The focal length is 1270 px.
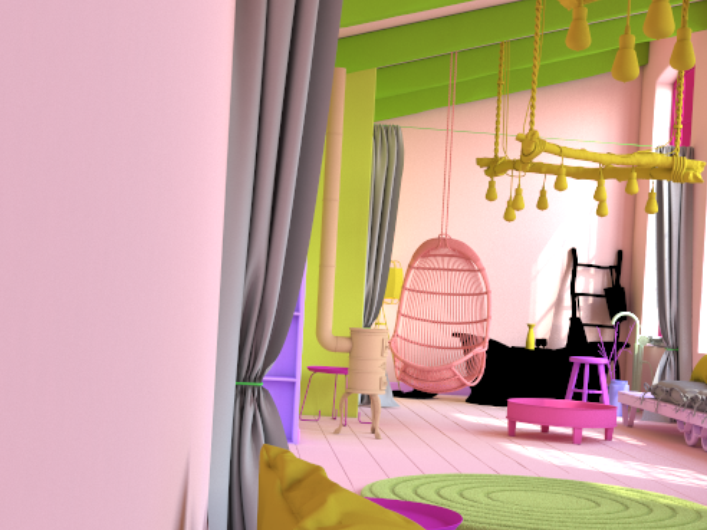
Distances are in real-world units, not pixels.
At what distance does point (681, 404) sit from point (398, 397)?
3.93 m

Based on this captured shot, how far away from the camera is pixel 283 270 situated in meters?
4.54

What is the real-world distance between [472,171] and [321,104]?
10.3m

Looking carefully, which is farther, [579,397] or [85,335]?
[579,397]

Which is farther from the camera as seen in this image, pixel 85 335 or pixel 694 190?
pixel 694 190

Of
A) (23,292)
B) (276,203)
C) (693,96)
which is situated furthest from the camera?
(693,96)

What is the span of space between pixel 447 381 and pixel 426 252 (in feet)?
3.83

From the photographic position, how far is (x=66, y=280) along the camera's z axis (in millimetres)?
544

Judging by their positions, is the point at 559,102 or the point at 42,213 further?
the point at 559,102

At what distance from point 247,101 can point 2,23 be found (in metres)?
4.09

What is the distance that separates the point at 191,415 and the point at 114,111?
5.05ft

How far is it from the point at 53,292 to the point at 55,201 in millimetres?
37

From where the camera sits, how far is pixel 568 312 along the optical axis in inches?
580

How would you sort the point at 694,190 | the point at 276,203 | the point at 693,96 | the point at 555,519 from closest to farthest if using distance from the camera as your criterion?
the point at 276,203, the point at 555,519, the point at 694,190, the point at 693,96

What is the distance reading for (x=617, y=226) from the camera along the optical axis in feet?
48.5

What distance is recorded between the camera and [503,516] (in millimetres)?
6215

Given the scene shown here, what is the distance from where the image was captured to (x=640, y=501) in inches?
274

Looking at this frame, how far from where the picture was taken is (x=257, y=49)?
4.44 m

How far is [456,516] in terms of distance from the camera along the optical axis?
3764 mm

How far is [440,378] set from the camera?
10.5 meters

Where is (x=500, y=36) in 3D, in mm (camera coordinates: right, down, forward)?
(1171, -1828, 10417)

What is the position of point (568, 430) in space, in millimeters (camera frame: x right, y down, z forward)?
(1866, 1445, 11247)

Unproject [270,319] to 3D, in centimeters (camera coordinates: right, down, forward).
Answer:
(-29, 19, 440)
